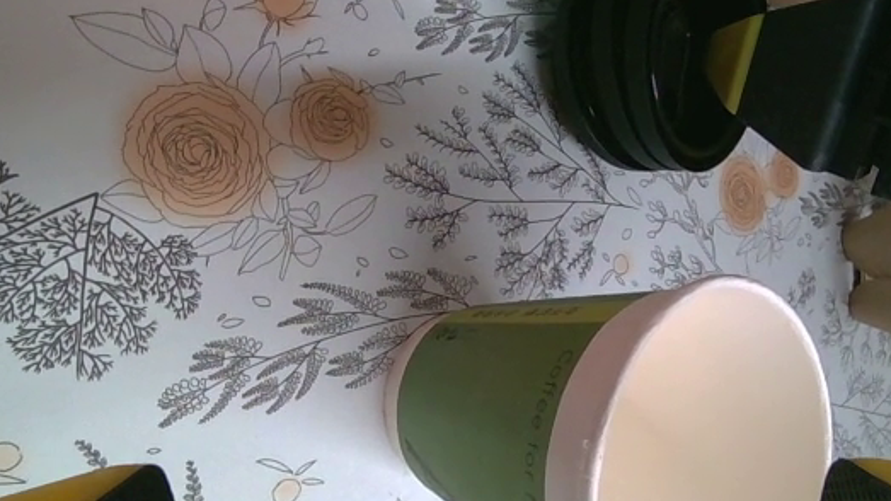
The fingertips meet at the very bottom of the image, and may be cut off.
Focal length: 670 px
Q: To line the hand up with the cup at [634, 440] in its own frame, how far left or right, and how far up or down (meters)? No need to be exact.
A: Right: 0.05 meters, down: 0.07 meters
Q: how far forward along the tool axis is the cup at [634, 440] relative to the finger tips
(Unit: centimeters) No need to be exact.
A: About 9 centimeters
